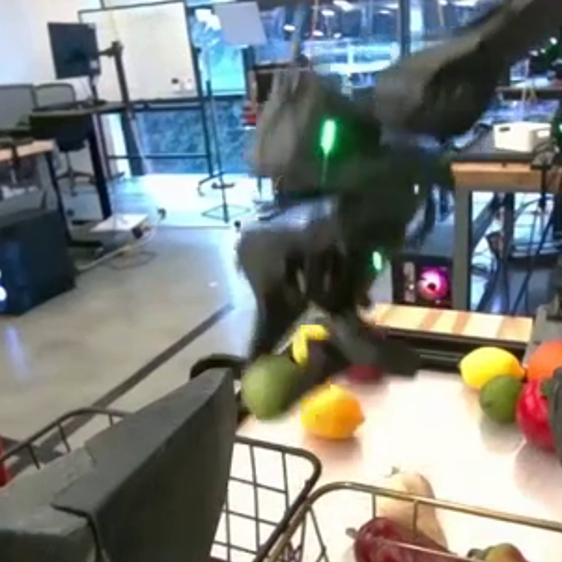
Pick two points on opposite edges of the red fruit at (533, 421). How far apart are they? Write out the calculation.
Real size: about 6.1 cm
Edges: (527, 382), (538, 446)
Size in pixels = sqrt((538 - 527)^2 + (446 - 382)^2) = 65 px
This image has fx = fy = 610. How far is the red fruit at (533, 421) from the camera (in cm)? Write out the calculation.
Depth = focal length * real size / size in pixels = 610 * 6.1 / 65 = 57.2 cm
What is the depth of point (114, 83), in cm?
471.9
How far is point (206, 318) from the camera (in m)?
3.145
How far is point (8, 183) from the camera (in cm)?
359.8
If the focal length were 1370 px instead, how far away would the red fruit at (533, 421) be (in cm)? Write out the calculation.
Depth = focal length * real size / size in pixels = 1370 * 6.1 / 65 = 128.6 cm
